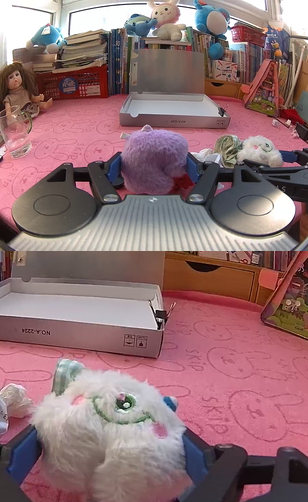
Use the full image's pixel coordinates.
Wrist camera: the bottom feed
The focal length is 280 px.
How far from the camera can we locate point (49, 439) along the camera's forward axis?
117 mm

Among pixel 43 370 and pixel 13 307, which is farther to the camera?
pixel 13 307

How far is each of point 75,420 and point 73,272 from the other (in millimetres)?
493

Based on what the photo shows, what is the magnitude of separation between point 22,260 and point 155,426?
53.7cm

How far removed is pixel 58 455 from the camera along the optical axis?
0.114 meters

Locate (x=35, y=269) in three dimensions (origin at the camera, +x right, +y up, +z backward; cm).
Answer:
(-23.6, 21.9, -52.0)

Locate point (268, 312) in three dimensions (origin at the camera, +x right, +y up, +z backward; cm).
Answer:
(21.5, 11.4, -49.6)

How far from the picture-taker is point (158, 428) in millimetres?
121

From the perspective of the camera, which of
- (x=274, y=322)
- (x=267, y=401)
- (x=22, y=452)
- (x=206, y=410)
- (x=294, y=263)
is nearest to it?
(x=22, y=452)

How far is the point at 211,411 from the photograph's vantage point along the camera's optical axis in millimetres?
264

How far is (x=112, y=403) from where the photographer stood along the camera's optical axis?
12.6 centimetres

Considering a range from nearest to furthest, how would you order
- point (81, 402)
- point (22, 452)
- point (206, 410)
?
point (22, 452) → point (81, 402) → point (206, 410)

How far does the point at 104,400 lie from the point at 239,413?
0.176 meters

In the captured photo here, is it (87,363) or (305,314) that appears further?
(305,314)

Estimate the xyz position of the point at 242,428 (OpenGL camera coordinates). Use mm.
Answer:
(80, -47, -247)

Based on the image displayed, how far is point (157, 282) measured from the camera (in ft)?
1.745

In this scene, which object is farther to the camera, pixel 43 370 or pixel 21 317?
pixel 21 317

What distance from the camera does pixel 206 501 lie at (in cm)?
6.6

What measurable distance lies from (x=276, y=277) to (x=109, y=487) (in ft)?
1.697

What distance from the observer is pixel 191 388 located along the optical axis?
293mm

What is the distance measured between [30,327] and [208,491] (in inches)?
12.02

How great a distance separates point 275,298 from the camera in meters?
0.479

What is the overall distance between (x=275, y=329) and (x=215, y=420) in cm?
32.3
